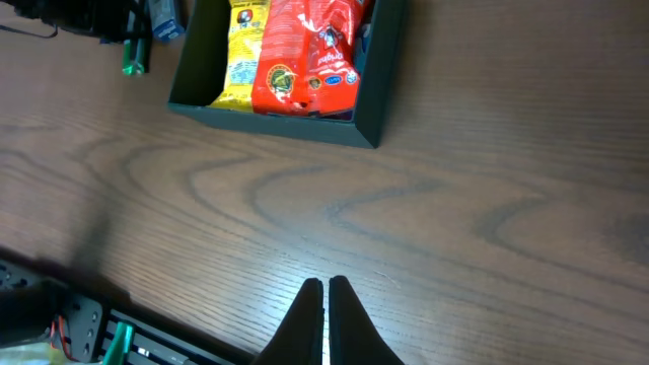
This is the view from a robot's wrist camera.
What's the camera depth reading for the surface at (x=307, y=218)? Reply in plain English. I'd say 33.5cm.
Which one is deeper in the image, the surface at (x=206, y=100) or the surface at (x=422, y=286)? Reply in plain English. The surface at (x=206, y=100) lies farther out.
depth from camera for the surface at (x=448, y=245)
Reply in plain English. Its depth is about 28.4cm.
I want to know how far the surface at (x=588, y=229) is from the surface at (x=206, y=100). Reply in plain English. roughly 37.1cm
